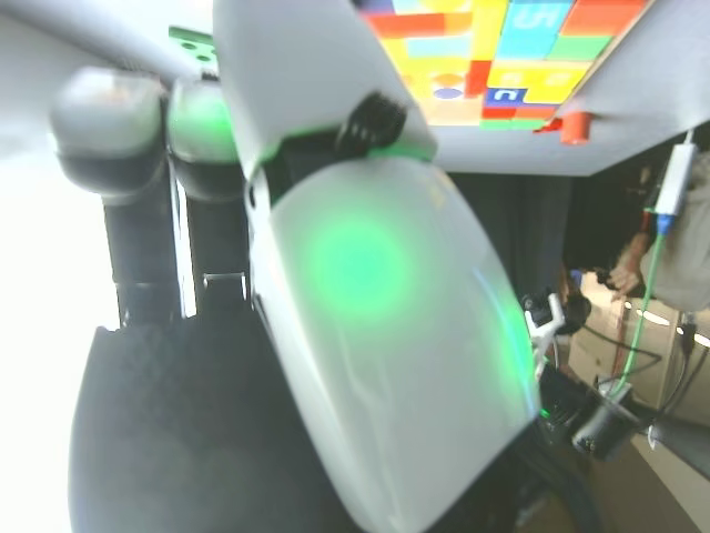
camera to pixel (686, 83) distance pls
Around 29.1 centimetres.
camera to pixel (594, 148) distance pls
Around 50.8 centimetres.
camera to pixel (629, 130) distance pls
Around 42.0 centimetres.
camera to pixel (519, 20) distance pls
Around 18.0 centimetres.
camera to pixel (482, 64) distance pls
Around 23.4 centimetres.
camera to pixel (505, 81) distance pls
Around 25.5 centimetres.
